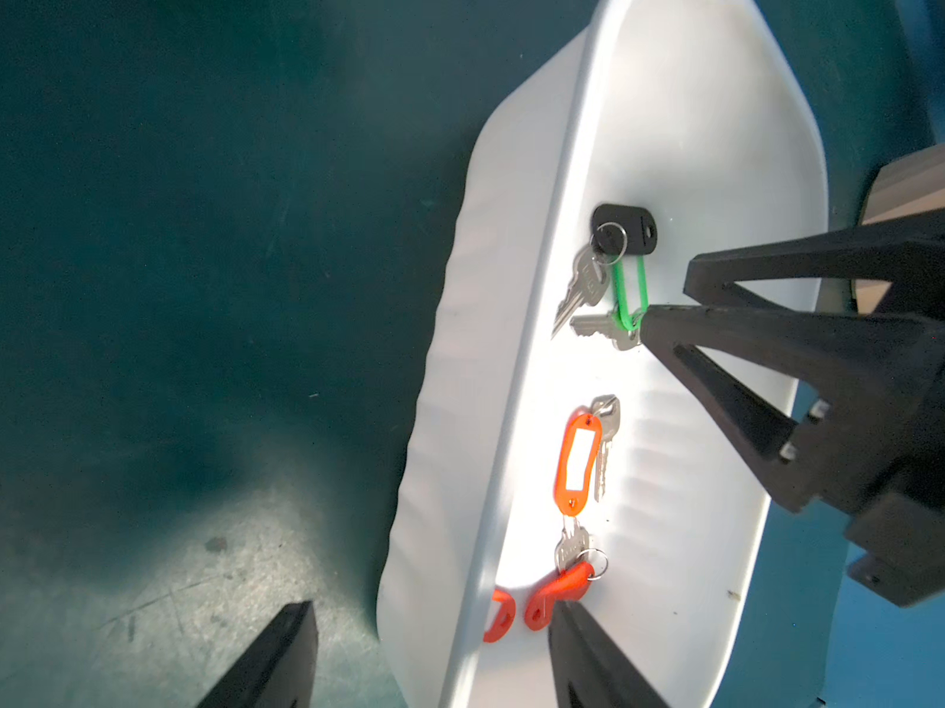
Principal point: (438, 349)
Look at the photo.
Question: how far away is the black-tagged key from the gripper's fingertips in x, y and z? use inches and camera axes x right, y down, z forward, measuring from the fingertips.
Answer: 3.0, -4.5, 3.0

